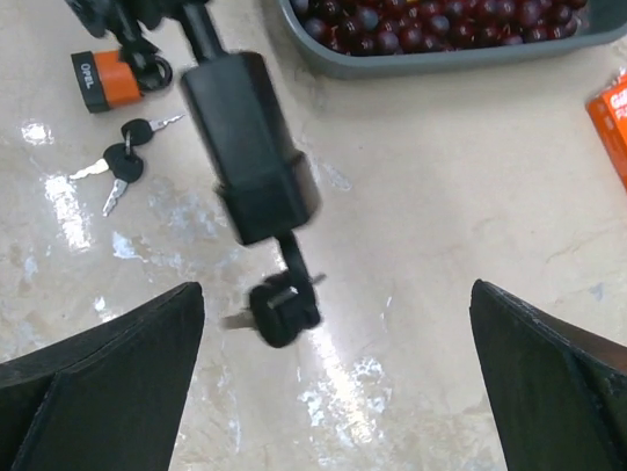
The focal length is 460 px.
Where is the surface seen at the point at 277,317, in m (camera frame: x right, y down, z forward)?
(-0.011, 0.026, 0.144)

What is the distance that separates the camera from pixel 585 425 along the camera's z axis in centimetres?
7.6

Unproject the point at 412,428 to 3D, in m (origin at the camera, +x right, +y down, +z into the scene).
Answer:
(0.085, 0.167, 0.388)

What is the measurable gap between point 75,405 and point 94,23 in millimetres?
105

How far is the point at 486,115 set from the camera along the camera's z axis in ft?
1.432

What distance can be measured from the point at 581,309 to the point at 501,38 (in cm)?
26.8

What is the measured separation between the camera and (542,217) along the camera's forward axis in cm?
43.1

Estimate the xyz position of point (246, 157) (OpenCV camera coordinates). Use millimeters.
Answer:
(-17, -20, 118)

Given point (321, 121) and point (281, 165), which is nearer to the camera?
point (281, 165)

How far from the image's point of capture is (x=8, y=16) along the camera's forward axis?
0.386 meters

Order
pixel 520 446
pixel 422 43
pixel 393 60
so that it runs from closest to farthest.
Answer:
1. pixel 520 446
2. pixel 393 60
3. pixel 422 43

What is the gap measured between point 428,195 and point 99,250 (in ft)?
0.935

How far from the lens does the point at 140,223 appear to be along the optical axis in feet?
1.244

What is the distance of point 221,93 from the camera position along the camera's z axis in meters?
0.115

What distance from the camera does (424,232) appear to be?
1.353 ft

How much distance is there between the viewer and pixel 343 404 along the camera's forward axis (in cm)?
38.3

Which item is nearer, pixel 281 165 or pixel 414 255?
pixel 281 165

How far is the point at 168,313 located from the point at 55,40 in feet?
1.212

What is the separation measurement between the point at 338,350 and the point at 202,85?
0.310 metres

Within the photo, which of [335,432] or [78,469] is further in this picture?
[335,432]

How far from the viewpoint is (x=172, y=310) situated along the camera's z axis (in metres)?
0.123

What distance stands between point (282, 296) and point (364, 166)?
0.286 m

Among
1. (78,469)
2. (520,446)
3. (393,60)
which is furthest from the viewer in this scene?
(393,60)
